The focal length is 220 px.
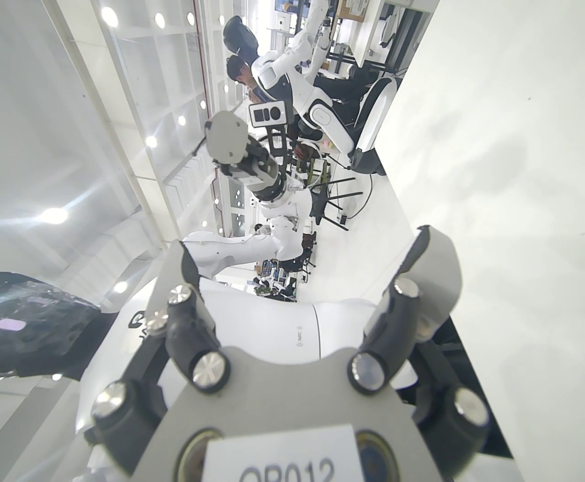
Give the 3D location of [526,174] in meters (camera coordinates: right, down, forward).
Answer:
(0.215, -0.052, 0.192)

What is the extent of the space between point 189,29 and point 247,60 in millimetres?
4469

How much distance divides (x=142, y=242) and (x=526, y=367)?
214.99 inches

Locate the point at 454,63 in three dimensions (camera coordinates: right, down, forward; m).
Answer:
(0.239, -0.250, 0.309)

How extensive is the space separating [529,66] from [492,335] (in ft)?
0.877

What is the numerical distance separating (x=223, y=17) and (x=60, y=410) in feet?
25.271

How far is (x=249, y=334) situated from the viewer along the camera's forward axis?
40.2cm

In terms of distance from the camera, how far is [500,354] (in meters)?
0.185

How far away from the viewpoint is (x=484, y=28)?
265mm

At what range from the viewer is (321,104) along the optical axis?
4.789 ft

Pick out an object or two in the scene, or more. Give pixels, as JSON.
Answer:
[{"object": "zip tie", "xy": [201, 145]}]

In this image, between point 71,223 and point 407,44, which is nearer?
point 407,44

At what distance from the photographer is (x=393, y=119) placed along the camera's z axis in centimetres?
47.0

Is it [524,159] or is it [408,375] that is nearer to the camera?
[524,159]

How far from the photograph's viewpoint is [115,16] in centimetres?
287.8

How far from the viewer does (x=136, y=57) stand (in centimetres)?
337.2

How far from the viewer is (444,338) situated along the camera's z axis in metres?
0.663
